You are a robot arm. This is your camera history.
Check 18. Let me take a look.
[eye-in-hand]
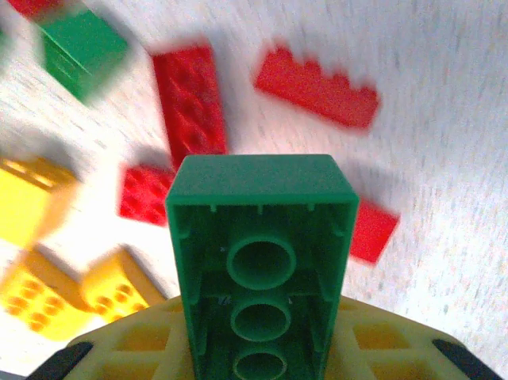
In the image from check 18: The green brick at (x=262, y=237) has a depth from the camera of 60mm.
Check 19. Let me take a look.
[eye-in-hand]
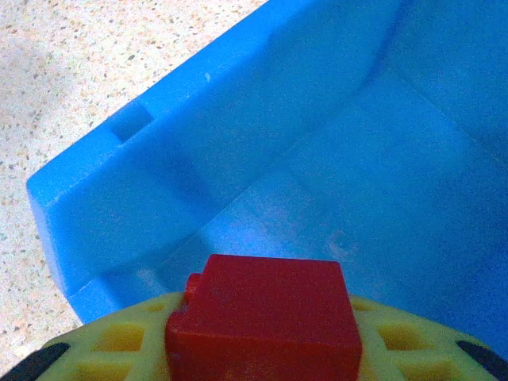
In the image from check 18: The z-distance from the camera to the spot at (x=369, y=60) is 177mm.
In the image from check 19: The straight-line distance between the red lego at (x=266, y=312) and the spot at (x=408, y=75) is 193mm.
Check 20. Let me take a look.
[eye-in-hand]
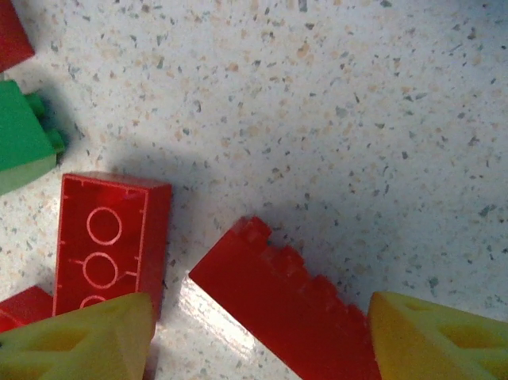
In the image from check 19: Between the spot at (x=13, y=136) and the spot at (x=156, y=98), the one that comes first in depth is the spot at (x=156, y=98).
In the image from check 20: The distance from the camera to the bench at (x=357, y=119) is 111mm.
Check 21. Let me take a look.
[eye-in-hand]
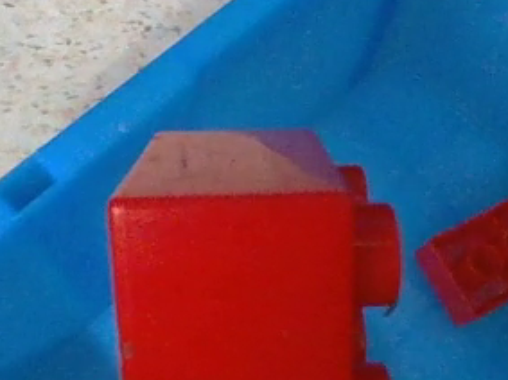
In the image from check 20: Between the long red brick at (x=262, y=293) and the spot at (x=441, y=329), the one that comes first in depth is the spot at (x=441, y=329).
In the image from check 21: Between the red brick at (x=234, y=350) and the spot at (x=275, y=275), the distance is 8mm.
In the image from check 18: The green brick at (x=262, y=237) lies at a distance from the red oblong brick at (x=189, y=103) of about 123mm.
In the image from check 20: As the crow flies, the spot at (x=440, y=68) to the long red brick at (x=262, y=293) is 97mm.
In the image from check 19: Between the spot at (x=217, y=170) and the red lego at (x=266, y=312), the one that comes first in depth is the red lego at (x=266, y=312).
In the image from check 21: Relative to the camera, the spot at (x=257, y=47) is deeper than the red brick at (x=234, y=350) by 125mm.
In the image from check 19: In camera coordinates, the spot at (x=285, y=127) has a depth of 164mm.
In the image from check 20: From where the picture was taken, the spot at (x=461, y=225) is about 111mm away.
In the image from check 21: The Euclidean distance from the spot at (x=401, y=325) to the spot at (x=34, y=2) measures 201mm.
